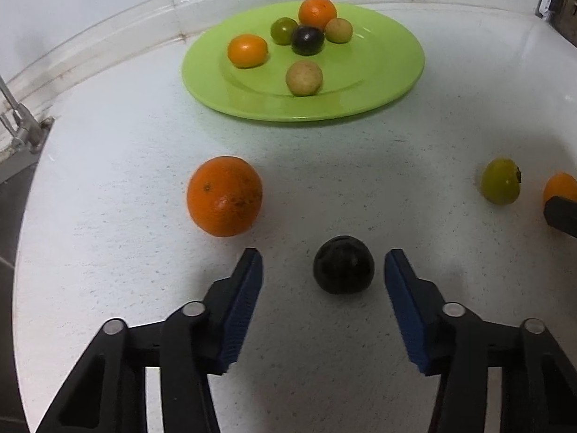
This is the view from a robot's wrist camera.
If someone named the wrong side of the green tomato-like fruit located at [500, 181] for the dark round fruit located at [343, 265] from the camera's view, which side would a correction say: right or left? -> left
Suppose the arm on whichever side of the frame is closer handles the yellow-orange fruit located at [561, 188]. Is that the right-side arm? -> yes
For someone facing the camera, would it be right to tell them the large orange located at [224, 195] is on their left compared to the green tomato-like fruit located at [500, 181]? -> no
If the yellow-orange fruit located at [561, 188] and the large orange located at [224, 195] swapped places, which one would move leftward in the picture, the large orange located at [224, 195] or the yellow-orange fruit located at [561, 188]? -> the yellow-orange fruit
